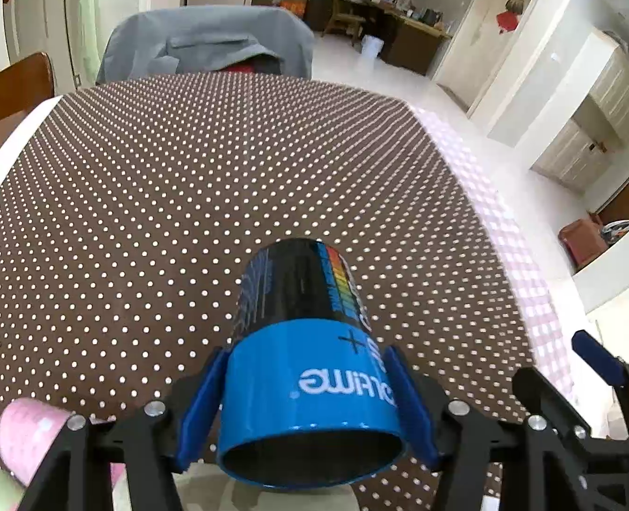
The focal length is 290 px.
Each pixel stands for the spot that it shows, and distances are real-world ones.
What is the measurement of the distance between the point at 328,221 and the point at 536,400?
207mm

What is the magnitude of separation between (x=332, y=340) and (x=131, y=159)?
0.278 metres

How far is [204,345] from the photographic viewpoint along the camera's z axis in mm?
169

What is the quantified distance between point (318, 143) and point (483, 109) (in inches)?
122.50

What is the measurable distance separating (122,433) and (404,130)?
45.3 cm

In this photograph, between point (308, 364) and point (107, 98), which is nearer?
point (308, 364)

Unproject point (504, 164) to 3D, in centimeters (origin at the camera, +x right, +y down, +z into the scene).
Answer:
(183.6, -91.4, 227.1)

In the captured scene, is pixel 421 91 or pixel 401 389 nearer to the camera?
pixel 401 389

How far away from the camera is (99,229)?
19.3 centimetres

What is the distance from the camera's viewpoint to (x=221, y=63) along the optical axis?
509 millimetres

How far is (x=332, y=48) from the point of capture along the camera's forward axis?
2818mm

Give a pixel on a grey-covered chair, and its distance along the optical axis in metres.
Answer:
(209,43), 0.484 metres

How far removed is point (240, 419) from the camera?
7.3 centimetres

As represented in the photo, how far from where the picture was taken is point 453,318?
229mm

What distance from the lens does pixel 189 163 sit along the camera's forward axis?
254 mm

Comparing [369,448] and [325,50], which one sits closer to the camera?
[369,448]

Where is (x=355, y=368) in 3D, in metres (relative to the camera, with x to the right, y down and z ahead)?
(0.013, 0.034, 0.083)

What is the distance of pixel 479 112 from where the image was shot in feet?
8.063
